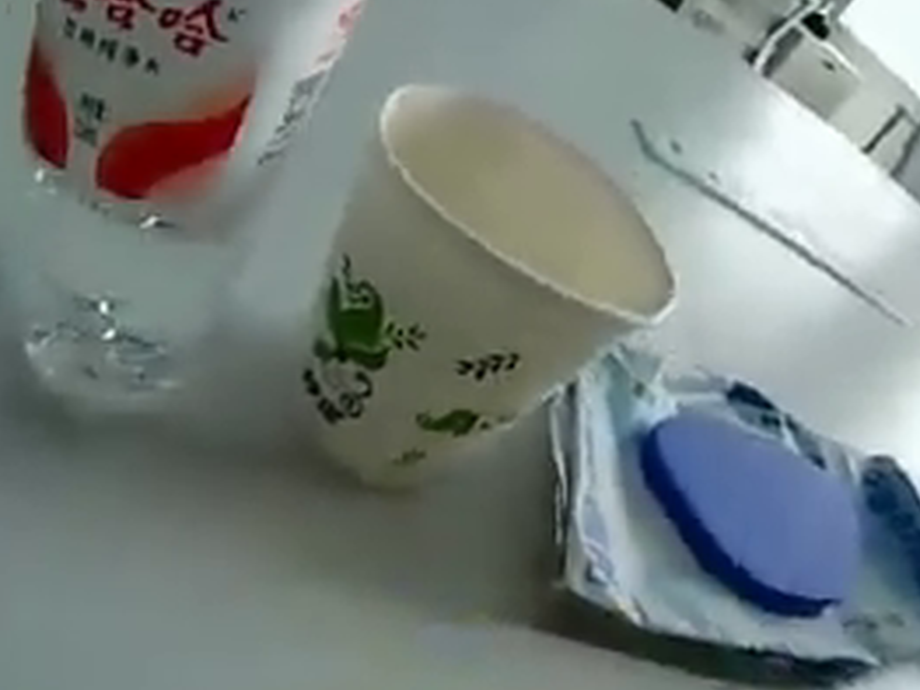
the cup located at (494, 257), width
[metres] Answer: 0.084 metres
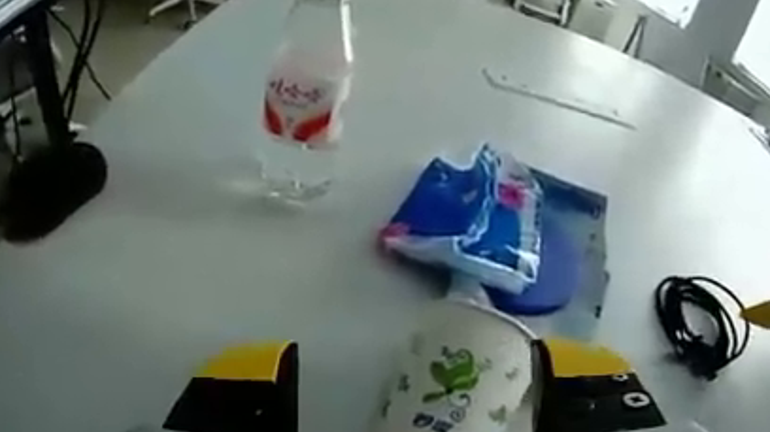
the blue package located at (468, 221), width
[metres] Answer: 0.103 metres
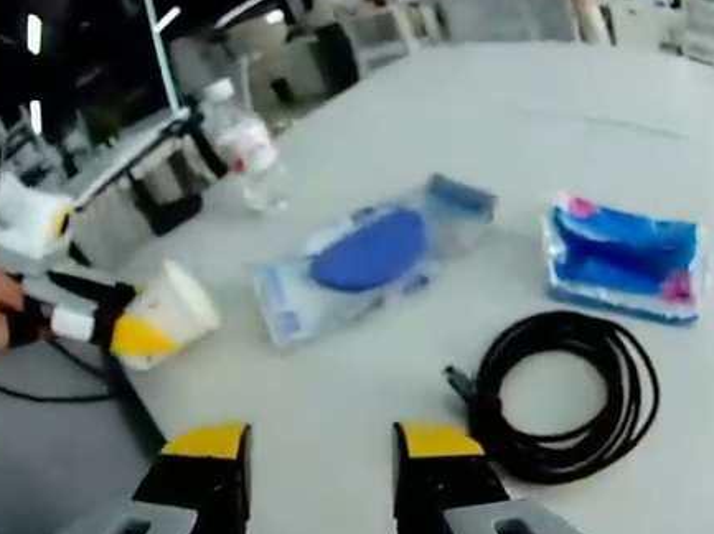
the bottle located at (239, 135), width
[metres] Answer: 0.057 metres
